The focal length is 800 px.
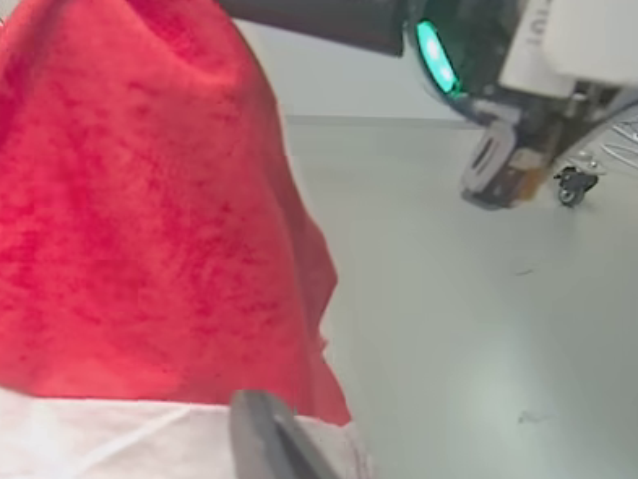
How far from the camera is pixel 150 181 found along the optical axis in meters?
0.180

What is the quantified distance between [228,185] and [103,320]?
0.137ft

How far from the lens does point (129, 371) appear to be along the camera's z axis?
17.1 cm

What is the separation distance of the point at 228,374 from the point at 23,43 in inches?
3.55

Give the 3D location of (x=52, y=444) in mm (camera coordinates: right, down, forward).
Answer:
(-55, 43, 160)

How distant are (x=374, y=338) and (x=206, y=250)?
0.882 m

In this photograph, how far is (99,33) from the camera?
186 millimetres

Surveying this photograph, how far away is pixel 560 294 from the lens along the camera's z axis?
48.28 inches

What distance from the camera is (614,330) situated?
1155 mm

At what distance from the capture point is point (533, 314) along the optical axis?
1164 millimetres

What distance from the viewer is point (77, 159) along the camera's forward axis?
17.9cm

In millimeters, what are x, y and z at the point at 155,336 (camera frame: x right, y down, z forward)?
(-35, 21, 174)

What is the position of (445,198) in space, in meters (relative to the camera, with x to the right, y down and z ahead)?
(0.206, -0.064, 1.495)

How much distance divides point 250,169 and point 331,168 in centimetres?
137.6

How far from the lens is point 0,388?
6.38 inches

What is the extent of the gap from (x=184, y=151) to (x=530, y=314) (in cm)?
103.2

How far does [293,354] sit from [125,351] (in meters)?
0.039

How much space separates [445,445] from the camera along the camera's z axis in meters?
0.881
